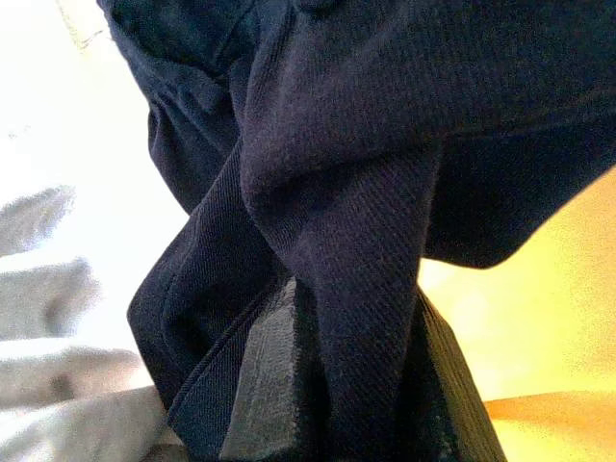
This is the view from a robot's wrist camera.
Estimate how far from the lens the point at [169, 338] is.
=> Approximately 10.7 cm.
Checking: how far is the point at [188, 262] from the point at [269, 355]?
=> About 5.2 cm apart.
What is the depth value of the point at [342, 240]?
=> It's 5.8 cm away.
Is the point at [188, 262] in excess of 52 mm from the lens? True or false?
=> True
